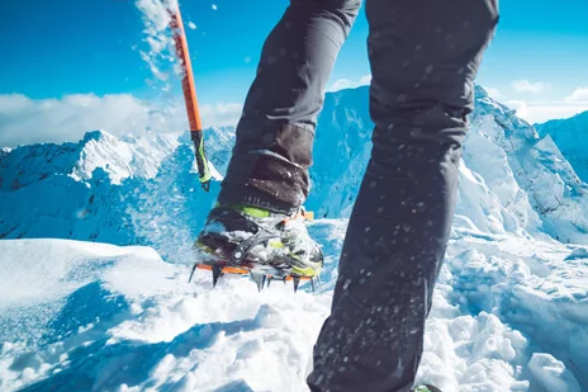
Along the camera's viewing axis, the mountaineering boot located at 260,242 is 75.6 cm out.
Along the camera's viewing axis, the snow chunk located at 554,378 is 81.8 cm out.
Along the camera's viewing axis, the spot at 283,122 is 70.1 cm out.
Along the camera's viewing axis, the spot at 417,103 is 49.2 cm out.
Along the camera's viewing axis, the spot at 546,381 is 82.7 cm out.
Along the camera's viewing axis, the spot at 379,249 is 48.5 cm out.
